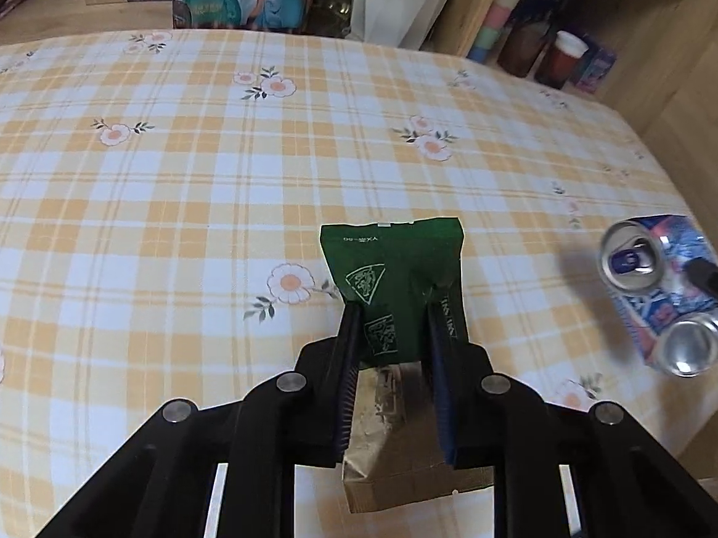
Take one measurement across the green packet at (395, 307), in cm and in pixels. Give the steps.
Real size ≈ 4.7 cm
Opposite edges: (390, 224), (399, 362)
Size in pixels = √((399 - 390)² + (362 - 224)²) = 138 px
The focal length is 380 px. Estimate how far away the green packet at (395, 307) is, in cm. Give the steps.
Distance = focal length · real size / size in pixels = 380 · 4.7 / 138 = 12.9 cm
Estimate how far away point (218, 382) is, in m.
0.187
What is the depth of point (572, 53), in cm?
60.3
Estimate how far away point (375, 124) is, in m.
0.378
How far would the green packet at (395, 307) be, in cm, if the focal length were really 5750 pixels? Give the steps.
Distance = focal length · real size / size in pixels = 5750 · 4.7 / 138 = 195.8 cm
